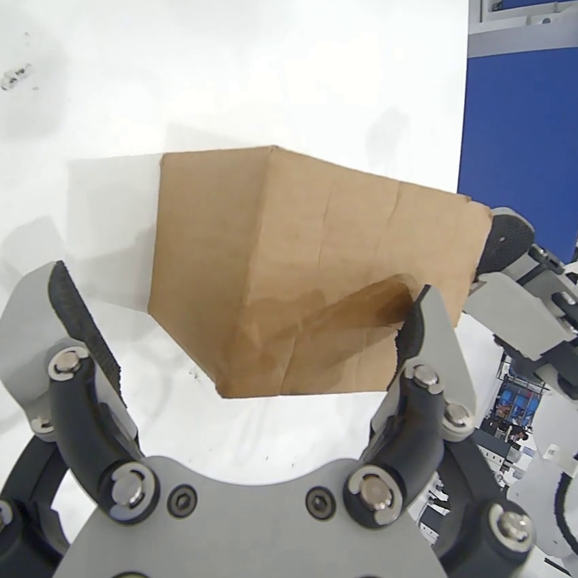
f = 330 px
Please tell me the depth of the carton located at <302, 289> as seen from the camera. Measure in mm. 107
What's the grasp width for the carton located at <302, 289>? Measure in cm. 8.1
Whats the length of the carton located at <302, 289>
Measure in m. 0.144
